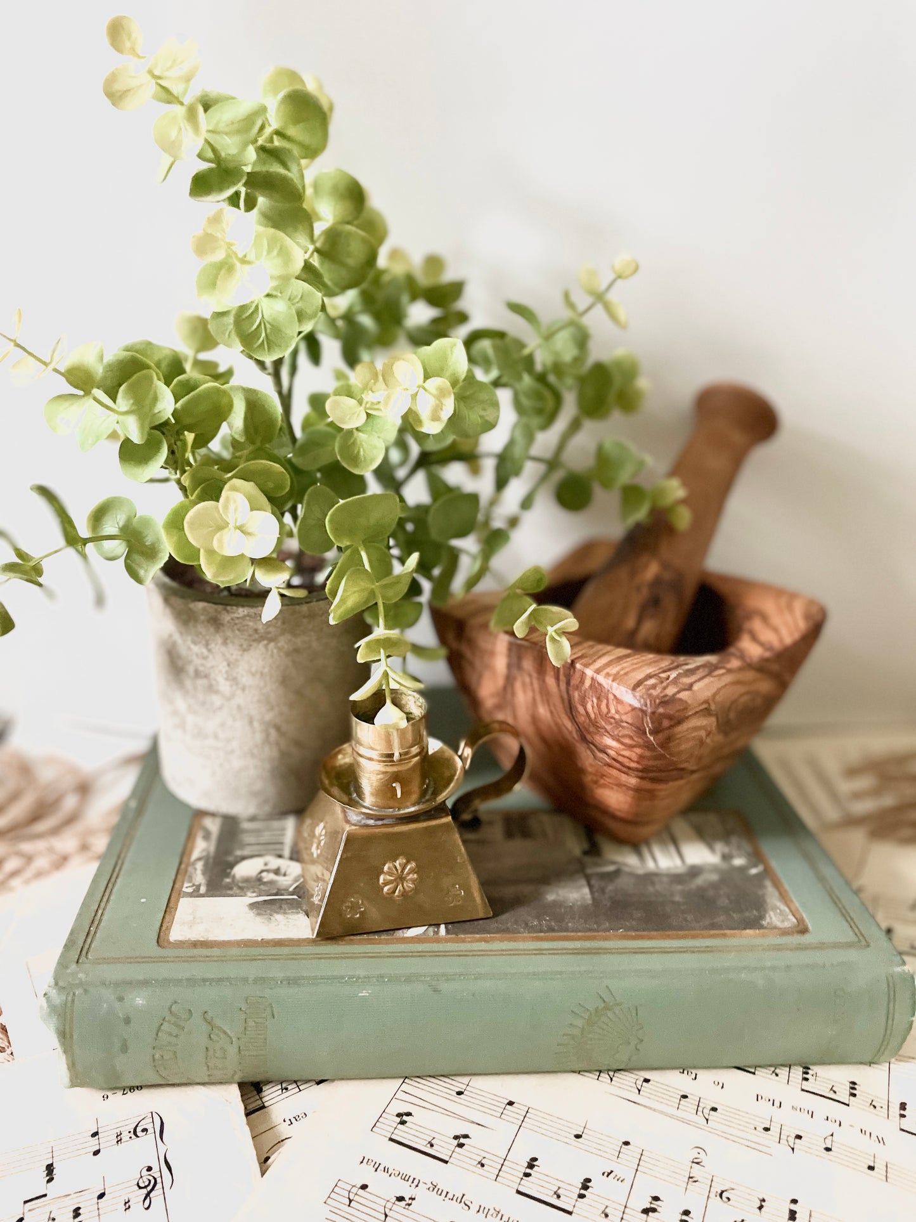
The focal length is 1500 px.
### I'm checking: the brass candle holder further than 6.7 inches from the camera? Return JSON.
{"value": true}

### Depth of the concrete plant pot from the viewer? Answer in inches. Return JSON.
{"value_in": 16.8}

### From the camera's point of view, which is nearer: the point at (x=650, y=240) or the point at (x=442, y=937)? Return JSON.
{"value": "point at (x=442, y=937)"}

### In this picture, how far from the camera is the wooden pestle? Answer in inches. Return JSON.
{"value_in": 18.2}

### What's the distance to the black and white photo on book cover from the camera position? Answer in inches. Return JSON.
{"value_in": 16.7}

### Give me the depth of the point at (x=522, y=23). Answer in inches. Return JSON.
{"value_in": 18.1}

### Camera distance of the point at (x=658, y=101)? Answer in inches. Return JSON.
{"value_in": 18.6}

